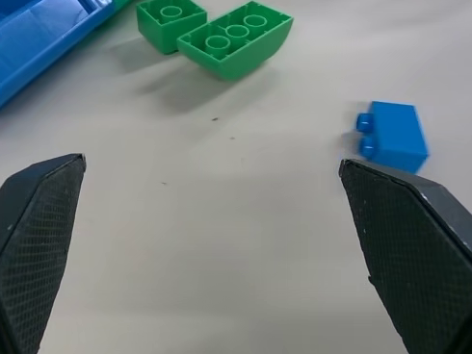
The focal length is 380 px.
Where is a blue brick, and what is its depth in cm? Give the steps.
Position in the image: (393, 143)
Edge pixels: (363, 133), (424, 140)
Size in pixels = √((424 − 363)² + (140 − 133)²) = 61 px
Physical size ≈ 2.5 cm
Distance = focal length × physical size / size in pixels = 380 × 2.5 / 61 = 15.6 cm
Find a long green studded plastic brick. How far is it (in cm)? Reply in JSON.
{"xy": [230, 45], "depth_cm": 20.4}
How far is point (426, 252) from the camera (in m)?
0.069
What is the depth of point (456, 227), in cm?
6.5
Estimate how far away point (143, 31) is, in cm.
23.3
